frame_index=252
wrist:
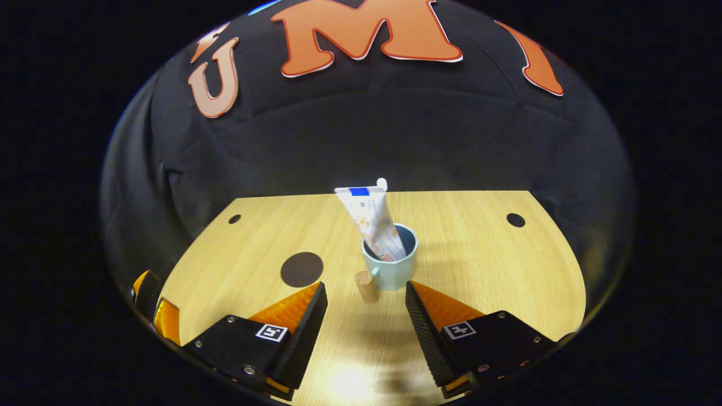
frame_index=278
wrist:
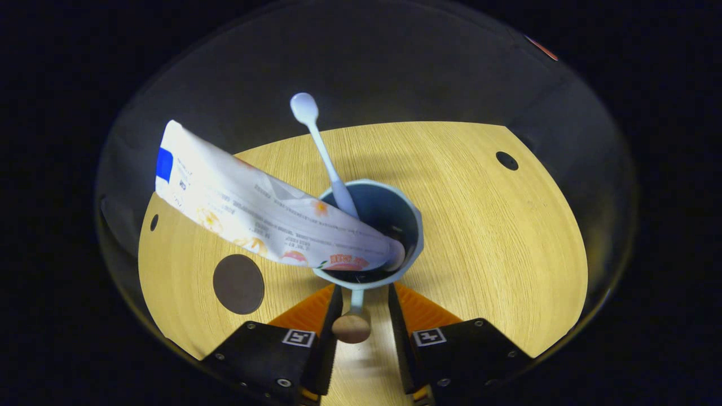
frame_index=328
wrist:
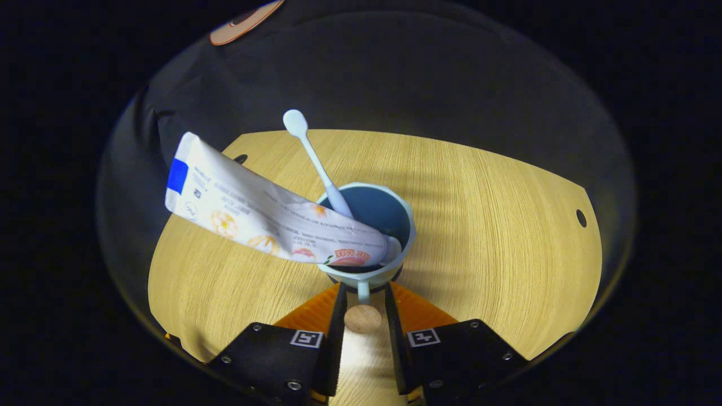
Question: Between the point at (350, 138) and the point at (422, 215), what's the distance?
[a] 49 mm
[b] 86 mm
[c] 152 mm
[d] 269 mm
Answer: d

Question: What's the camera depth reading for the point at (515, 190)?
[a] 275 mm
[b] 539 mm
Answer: a

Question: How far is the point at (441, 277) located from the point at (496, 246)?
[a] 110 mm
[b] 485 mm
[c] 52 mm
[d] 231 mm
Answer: a

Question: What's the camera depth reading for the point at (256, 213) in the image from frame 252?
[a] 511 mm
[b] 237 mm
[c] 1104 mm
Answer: a

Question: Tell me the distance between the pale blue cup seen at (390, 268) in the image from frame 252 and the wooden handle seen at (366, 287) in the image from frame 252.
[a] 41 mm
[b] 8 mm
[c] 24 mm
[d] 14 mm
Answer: a

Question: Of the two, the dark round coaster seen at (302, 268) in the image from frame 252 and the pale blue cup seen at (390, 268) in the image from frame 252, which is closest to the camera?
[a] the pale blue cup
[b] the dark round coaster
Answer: a

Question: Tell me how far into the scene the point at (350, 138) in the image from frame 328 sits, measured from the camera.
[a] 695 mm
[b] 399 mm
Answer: b

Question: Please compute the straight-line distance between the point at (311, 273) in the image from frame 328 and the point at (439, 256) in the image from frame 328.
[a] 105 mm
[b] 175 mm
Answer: b

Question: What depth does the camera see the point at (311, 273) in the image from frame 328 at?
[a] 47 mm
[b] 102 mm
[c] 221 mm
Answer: c

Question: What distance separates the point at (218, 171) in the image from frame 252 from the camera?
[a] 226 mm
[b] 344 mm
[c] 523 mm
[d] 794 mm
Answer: c

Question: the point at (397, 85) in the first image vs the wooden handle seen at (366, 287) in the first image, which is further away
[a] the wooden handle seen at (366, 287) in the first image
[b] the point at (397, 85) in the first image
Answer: b

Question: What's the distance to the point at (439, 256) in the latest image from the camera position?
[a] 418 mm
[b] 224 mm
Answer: b

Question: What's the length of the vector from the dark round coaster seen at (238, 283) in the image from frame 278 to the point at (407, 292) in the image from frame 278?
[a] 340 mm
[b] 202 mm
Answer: b

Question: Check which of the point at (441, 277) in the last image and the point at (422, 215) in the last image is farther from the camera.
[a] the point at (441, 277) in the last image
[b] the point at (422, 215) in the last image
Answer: b

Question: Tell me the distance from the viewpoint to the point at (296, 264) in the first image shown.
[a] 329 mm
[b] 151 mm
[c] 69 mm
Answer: a

